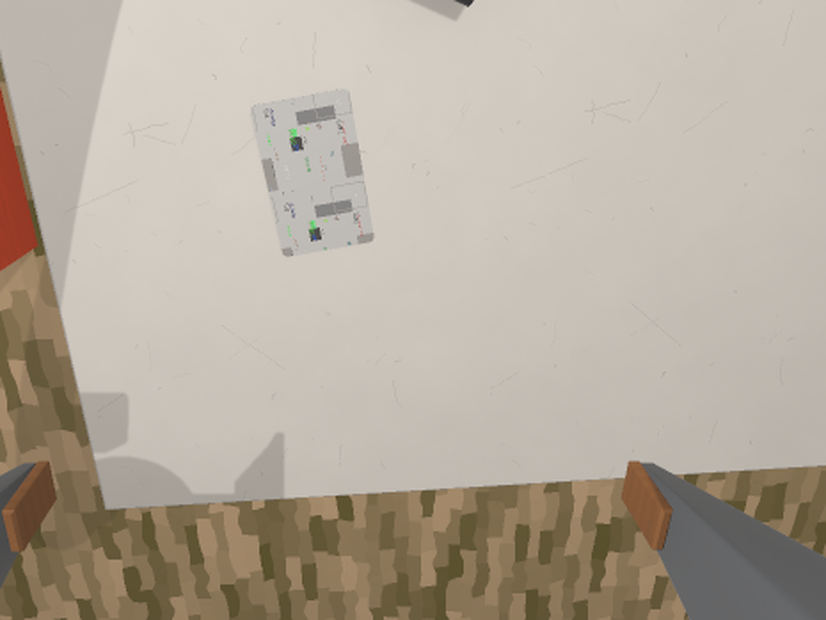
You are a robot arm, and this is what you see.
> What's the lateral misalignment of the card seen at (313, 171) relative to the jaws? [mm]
left 17 mm
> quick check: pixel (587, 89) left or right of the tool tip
right
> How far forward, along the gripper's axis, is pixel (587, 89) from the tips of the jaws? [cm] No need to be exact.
26 cm
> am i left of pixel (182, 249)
no
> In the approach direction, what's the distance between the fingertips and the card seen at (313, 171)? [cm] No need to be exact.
26 cm
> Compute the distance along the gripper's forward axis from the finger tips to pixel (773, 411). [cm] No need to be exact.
26 cm
